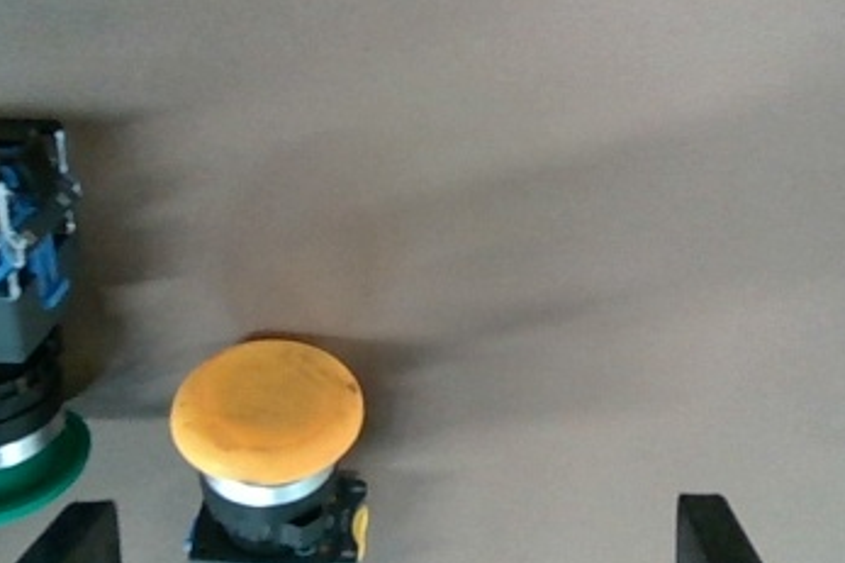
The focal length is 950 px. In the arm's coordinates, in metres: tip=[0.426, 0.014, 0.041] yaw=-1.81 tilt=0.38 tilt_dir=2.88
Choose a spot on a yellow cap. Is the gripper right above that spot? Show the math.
Yellow cap: pixel (269, 413)
Spot straight below the gripper: (417, 337)
Error right in the picture ≈ -0.029 m
Error up in the picture ≈ 0.000 m
Picture right, in the arm's axes = (cos(yaw), sin(yaw)) = (cos(-1.81), sin(-1.81)) = (-0.237, -0.972)
Picture up, in the arm's axes = (-sin(yaw), cos(yaw)) = (0.972, -0.237)
Move = error right × picture right + error up × picture up = -0.029 × (-0.237, -0.972) + 0.000 × (0.972, -0.237) = (0.007, 0.028) m
Target = tip + move = (0.426, 0.014) + (0.007, 0.028) = (0.433, 0.042) m
Length of the move = √(0.007² + 0.028²) = 0.029 m
Lined up (within 0.02 m)? 0.029 ≥ 0.02, so no
